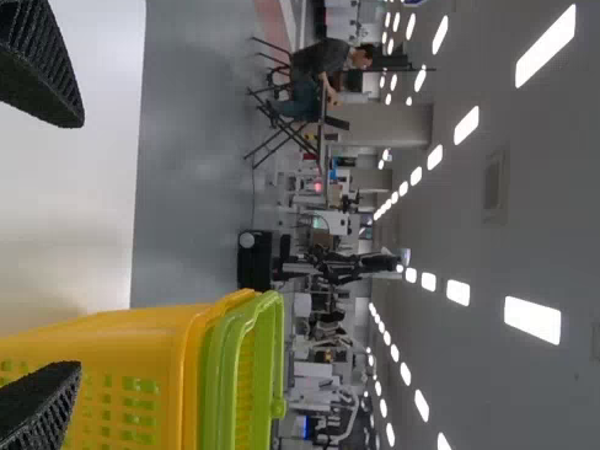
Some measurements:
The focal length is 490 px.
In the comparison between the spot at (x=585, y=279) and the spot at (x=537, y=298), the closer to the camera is the spot at (x=585, y=279).
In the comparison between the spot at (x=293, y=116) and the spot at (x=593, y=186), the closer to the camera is the spot at (x=593, y=186).
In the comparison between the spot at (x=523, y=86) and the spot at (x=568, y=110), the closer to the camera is the spot at (x=568, y=110).
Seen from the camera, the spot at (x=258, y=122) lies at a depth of 5.24 metres.
